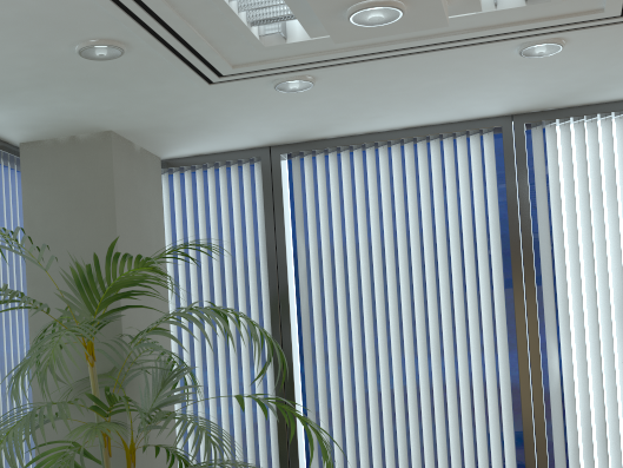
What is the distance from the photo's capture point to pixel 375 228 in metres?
6.68

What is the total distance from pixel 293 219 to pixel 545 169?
5.27ft

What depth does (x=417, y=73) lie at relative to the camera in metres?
5.51

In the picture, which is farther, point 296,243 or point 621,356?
point 296,243

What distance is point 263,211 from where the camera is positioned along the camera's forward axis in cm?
685

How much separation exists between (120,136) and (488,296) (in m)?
2.43

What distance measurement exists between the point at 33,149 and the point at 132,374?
148 cm

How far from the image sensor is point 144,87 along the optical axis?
539 cm

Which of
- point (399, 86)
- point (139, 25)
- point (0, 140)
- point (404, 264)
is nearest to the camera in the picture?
point (139, 25)

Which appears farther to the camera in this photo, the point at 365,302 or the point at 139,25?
the point at 365,302

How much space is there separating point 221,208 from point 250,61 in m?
1.97

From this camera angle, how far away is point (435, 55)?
17.2 ft

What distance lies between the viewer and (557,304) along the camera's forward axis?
6408 millimetres

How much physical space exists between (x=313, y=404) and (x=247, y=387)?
0.46 meters

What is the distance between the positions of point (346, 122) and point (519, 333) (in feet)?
5.36

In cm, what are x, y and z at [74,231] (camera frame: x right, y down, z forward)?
(-140, -1, 610)

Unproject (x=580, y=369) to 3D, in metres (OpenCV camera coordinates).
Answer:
(1.61, 0.82, 6.29)

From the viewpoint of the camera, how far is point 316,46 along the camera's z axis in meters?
4.97

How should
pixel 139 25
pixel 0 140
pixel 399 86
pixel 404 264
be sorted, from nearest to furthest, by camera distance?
pixel 139 25
pixel 399 86
pixel 0 140
pixel 404 264

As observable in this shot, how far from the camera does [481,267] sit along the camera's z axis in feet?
21.3

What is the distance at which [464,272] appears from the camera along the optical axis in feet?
21.5

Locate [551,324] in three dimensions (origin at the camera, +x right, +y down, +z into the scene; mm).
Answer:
(1449, 553, 6348)

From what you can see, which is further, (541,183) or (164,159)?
(164,159)
